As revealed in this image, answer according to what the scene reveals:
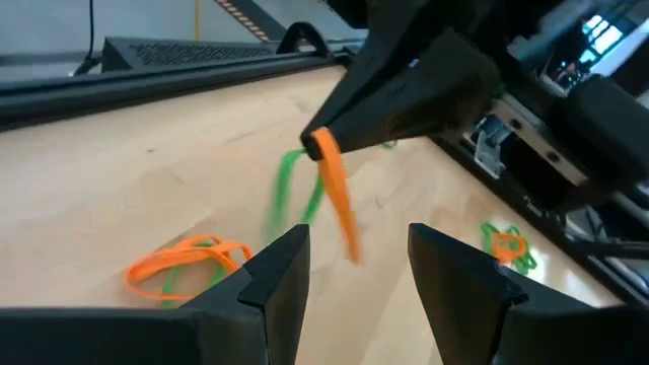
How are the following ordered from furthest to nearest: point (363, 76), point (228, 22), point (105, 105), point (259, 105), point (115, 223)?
point (228, 22) > point (259, 105) > point (105, 105) > point (115, 223) > point (363, 76)

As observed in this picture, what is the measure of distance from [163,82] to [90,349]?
276 millimetres

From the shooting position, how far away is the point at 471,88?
0.135 meters

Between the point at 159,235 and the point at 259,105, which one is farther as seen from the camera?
the point at 259,105

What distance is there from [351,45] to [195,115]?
1.364 feet

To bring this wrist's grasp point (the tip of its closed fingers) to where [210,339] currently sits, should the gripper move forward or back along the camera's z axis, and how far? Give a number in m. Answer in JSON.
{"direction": "back", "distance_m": 0.070}

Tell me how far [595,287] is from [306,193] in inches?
19.94

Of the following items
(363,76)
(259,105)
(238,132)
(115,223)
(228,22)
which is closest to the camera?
(363,76)

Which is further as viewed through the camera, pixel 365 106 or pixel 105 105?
pixel 105 105

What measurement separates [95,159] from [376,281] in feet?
0.727

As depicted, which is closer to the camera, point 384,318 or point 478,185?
point 384,318

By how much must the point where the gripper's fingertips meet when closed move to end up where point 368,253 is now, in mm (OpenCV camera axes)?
(26, 41, 179)

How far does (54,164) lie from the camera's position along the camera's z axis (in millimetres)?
194

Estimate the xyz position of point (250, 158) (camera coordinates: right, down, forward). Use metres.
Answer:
(-0.067, -0.024, 0.291)

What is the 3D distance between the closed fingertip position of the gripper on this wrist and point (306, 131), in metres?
0.060

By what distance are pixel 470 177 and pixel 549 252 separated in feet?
0.533

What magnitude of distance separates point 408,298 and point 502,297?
230 millimetres

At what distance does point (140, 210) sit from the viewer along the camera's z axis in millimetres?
204

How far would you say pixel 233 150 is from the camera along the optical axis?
0.286 metres

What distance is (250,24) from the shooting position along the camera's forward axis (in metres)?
2.743

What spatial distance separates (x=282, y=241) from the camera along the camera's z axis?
0.087m

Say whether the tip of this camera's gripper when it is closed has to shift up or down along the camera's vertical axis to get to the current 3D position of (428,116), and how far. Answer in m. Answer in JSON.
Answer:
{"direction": "up", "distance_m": 0.052}

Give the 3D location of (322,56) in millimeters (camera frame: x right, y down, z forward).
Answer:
(-7, -201, 509)

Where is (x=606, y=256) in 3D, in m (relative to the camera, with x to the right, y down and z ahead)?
(0.441, 0.111, 0.512)

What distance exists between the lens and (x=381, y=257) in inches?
11.60

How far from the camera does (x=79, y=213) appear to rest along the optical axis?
18.4 centimetres

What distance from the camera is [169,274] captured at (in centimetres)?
18.7
